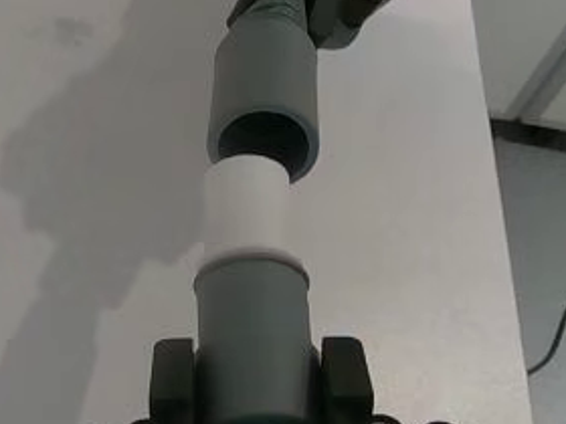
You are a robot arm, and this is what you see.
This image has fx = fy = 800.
### Tell me the distance from the camera to the surface at <514, 61>.
1702 mm.

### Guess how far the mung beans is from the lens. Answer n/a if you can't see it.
n/a

### Where in the image can you see a white spigot? Answer n/a if you can't see it.
<253, 213>

### Quick one: depth of the surface at <273, 293>?
179 mm.

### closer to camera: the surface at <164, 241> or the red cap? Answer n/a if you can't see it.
n/a

